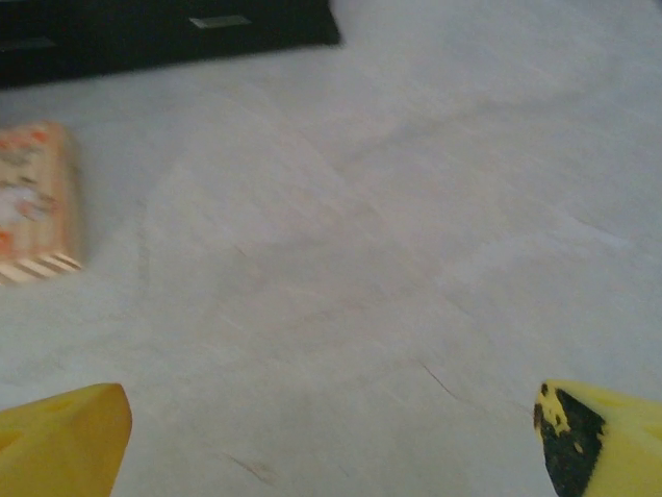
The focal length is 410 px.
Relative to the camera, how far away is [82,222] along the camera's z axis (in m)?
0.158

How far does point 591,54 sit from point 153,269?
0.812ft

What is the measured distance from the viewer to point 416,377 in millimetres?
147

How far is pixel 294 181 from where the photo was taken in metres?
0.175

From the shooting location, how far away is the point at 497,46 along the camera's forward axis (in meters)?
0.219

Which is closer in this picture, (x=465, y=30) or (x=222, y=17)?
(x=222, y=17)

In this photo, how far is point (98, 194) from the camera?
6.44 inches

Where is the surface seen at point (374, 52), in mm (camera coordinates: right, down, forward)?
(22, -100, 209)

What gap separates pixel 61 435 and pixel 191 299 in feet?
0.267

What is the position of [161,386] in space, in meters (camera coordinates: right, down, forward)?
(-0.058, 0.047, 0.139)

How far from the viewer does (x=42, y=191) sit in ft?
0.479

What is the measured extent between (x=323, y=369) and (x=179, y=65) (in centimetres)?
15.5

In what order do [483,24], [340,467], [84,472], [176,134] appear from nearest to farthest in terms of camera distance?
1. [84,472]
2. [340,467]
3. [176,134]
4. [483,24]

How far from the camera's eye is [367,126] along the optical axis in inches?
7.46

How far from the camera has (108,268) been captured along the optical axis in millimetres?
153

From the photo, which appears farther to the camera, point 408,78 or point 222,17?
point 408,78

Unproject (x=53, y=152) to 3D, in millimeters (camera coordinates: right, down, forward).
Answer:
(-106, -37, 154)

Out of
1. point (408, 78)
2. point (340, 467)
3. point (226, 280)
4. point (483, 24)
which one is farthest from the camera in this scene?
point (483, 24)

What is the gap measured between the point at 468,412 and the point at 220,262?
0.349ft

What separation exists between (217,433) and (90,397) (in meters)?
0.063

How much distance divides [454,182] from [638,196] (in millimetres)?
87

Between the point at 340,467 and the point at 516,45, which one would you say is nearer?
the point at 340,467

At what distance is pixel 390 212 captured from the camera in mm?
173
